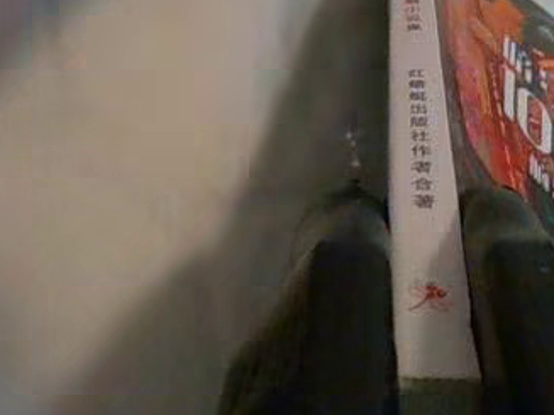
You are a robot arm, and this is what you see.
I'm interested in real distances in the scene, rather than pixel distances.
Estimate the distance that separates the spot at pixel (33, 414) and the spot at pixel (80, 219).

approx. 1.1 inches

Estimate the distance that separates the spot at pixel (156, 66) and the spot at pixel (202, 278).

approx. 1.6 inches

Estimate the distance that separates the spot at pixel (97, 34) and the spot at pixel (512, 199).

approx. 3.1 inches

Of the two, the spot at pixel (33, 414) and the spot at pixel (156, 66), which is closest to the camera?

the spot at pixel (33, 414)

